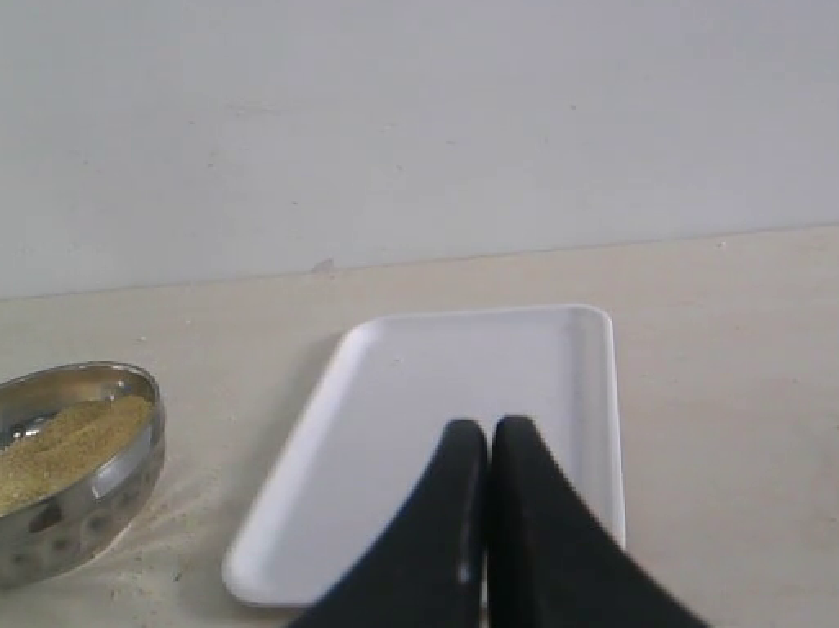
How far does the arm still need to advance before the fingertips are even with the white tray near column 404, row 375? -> approx. 386 mm
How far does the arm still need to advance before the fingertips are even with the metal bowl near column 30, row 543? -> approx. 207 mm
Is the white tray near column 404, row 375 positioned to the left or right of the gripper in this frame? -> left
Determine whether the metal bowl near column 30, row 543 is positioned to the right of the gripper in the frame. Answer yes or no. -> no
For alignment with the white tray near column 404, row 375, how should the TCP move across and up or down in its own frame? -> left: 55 mm; down: 193 mm
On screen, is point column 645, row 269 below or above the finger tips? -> above
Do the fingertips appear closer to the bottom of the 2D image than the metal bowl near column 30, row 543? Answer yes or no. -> no
